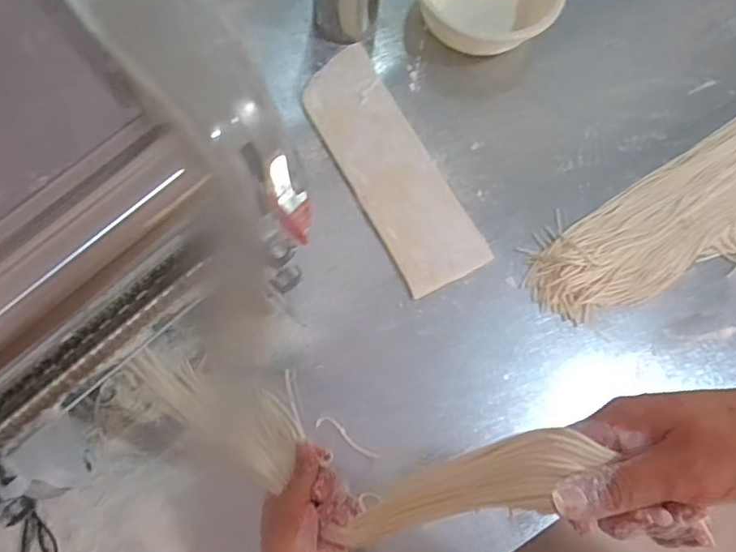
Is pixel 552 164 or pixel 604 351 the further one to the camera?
pixel 552 164

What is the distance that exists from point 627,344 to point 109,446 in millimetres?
606

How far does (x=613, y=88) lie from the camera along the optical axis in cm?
84.0

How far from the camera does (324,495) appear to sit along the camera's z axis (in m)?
0.520

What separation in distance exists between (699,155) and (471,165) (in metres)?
0.296

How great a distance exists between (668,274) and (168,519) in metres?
0.649

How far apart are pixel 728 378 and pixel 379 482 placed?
17.22 inches

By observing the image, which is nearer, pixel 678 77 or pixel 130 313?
pixel 130 313

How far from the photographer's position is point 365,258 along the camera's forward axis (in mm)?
698

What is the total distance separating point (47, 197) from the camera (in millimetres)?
352

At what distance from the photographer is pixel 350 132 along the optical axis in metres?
0.751

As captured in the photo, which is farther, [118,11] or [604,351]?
[604,351]

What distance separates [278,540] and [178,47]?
1.279 ft

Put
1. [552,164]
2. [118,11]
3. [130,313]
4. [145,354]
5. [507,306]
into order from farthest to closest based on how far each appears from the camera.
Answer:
1. [552,164]
2. [507,306]
3. [145,354]
4. [130,313]
5. [118,11]

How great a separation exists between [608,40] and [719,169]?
0.242m

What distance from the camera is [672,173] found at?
0.780 meters

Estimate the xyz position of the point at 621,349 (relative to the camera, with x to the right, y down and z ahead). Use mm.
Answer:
(298, 91, 702)

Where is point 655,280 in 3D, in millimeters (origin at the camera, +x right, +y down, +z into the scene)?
(344, 10, 728)

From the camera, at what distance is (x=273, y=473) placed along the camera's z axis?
0.538 m

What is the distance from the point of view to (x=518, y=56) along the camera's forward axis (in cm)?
83.9

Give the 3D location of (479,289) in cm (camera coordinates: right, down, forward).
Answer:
(13.0, 2.0, 70.1)

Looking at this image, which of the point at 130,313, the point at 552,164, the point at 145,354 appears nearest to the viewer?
the point at 130,313

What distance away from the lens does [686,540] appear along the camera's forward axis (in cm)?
33.6
